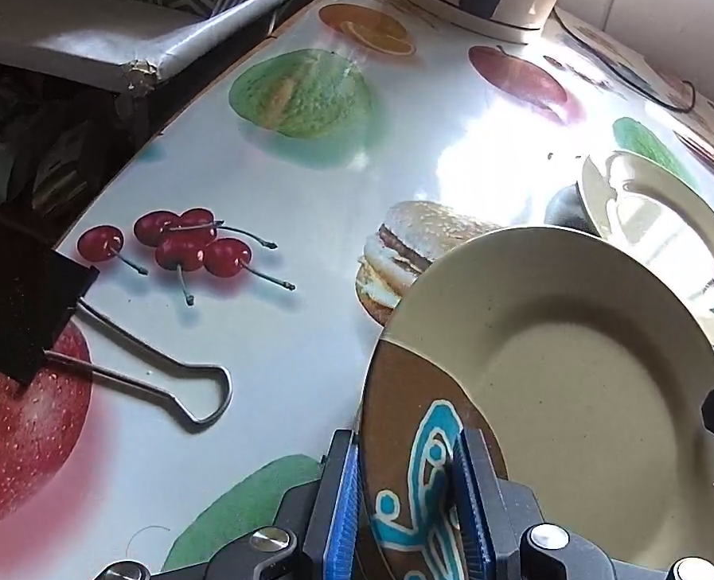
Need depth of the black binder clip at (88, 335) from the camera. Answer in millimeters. 149 mm
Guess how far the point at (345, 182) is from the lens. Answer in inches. 8.5 in
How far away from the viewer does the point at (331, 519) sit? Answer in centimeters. 8.2 cm
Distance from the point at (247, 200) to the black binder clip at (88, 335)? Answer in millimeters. 84 mm
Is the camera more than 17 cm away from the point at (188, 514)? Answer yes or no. no
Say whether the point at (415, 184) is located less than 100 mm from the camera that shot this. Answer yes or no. no
